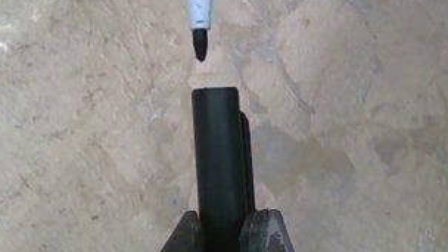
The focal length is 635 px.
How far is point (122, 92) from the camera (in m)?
0.241
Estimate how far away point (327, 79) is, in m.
0.272
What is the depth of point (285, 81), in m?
0.265
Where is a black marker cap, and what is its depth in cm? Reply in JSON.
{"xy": [221, 147], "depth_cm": 13.8}
